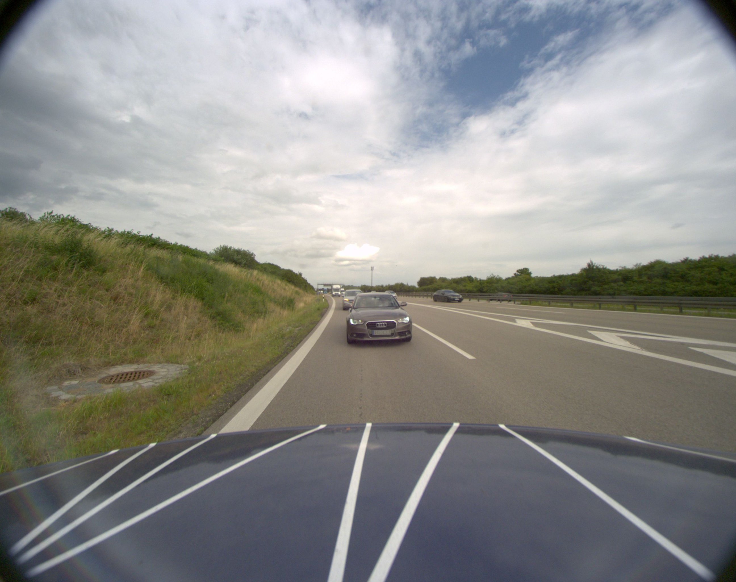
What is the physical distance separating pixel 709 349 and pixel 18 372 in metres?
14.6

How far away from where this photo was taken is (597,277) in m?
36.4

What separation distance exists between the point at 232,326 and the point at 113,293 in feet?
13.3

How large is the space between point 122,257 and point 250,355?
1069 cm

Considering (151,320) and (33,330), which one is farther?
(151,320)

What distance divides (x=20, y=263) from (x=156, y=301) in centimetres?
327

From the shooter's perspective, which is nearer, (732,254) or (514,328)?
(514,328)

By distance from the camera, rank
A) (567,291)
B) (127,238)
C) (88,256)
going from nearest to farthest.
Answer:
1. (88,256)
2. (127,238)
3. (567,291)

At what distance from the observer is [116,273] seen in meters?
9.69

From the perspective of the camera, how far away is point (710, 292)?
2552cm

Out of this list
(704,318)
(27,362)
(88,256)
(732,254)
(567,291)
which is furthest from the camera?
(567,291)

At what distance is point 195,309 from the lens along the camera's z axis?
11.8m

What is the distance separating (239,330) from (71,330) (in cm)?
554

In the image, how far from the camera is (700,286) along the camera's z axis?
26.4 m

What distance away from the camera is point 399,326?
7099mm

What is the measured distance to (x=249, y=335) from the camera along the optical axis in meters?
11.9

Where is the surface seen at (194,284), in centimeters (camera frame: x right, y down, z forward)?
(-862, -45, 1273)

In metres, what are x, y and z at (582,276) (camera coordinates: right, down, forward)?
(32.78, -2.64, 39.77)

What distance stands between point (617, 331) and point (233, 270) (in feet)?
102

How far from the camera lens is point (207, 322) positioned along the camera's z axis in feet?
36.5

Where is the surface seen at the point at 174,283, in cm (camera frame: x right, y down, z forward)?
(-922, -47, 1221)

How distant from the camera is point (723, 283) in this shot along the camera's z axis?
2479cm

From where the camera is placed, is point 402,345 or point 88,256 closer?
point 402,345
